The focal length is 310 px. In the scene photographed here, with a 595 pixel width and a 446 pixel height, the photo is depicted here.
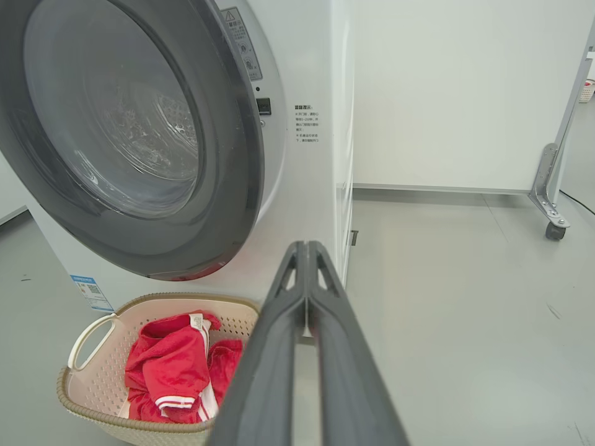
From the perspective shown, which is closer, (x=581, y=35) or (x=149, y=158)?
(x=149, y=158)

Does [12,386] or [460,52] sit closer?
[12,386]

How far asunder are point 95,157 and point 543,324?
0.886 m

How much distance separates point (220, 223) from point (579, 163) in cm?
153.3

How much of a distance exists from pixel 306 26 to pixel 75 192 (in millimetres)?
425

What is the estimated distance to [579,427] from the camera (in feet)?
1.444

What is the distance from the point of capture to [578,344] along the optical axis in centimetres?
55.8

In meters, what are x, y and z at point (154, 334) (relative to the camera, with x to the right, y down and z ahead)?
(-0.239, 0.186, 0.502)

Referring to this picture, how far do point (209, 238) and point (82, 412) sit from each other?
10.67 inches

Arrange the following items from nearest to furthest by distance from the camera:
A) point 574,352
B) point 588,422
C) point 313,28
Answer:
point 313,28
point 588,422
point 574,352

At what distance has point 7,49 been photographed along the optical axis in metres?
0.370

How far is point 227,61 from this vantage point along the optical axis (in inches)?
10.00

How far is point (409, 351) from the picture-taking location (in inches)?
22.52

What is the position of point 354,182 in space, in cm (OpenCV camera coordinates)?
(19.3, -13.6, 103.7)

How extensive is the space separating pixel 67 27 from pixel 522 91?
96.9 cm

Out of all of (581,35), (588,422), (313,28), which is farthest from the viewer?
(581,35)

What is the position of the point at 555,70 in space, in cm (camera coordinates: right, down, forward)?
(63.4, -37.6, 73.0)

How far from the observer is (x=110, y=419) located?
14.35 inches

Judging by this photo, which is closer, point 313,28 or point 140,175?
point 313,28

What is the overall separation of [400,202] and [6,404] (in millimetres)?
1102

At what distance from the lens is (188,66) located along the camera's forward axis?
0.283 meters

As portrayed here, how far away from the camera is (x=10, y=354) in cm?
61.8

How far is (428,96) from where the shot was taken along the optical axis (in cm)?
83.4
